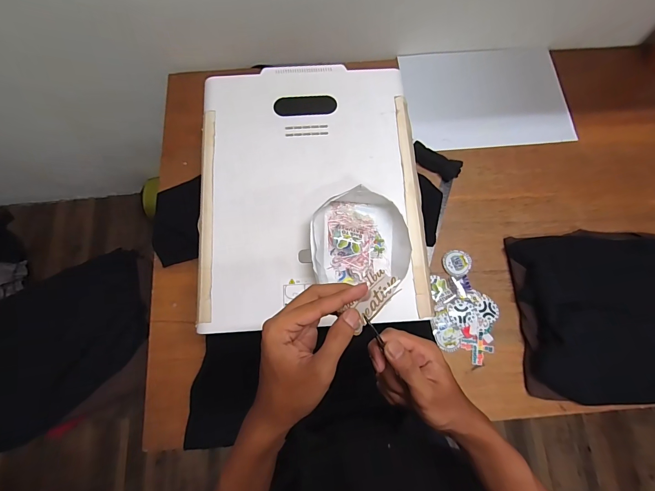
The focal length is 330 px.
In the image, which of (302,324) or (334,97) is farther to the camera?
(334,97)

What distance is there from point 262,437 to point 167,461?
1.352 m

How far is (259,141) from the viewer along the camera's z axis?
625 millimetres

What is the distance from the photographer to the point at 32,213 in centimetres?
164.2

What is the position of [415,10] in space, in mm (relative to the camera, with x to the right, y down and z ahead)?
(241, -644, 892)

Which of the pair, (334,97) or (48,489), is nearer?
(334,97)

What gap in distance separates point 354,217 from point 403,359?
0.307 metres

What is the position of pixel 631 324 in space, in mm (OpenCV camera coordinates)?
(646, 167, 692)

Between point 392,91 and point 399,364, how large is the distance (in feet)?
1.773

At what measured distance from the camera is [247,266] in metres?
0.568

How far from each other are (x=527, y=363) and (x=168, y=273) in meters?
0.789

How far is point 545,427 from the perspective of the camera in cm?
136.1

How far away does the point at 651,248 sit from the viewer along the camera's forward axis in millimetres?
703

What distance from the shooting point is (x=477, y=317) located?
2.301ft

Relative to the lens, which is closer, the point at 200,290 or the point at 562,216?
the point at 200,290

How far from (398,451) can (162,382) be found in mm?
501

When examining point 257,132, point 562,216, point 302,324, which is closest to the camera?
point 302,324

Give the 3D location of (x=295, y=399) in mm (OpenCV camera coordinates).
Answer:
(-27, 131, 277)

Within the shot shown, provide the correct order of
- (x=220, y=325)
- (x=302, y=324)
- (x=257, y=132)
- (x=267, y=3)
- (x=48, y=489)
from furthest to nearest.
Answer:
1. (x=48, y=489)
2. (x=267, y=3)
3. (x=257, y=132)
4. (x=220, y=325)
5. (x=302, y=324)

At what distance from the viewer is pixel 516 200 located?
785 millimetres

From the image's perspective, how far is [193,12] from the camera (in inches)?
34.96

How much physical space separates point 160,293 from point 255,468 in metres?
0.519

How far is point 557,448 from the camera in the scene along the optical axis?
53.17 inches
